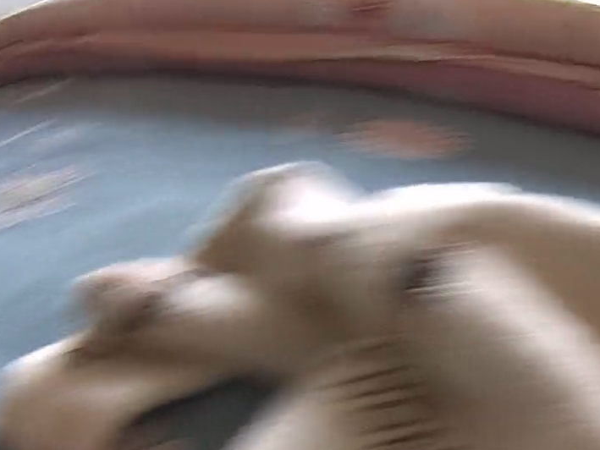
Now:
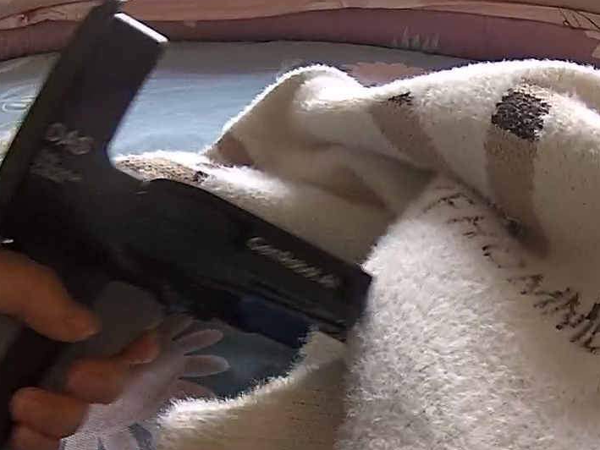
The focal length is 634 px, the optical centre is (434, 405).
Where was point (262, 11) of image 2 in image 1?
[286, 55]
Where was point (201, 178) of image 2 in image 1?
[167, 296]
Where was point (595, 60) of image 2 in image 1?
out of view
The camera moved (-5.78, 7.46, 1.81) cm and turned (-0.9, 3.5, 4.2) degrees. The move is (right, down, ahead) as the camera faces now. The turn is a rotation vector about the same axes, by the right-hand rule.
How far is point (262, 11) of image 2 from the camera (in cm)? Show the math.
Match in image 1: (286, 55)
Lens distortion: too large to triangulate
Depth ≈ 84.9 cm
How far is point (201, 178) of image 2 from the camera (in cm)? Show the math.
Match in image 1: (167, 296)
Lens distortion: too large to triangulate
Depth ≈ 34.3 cm
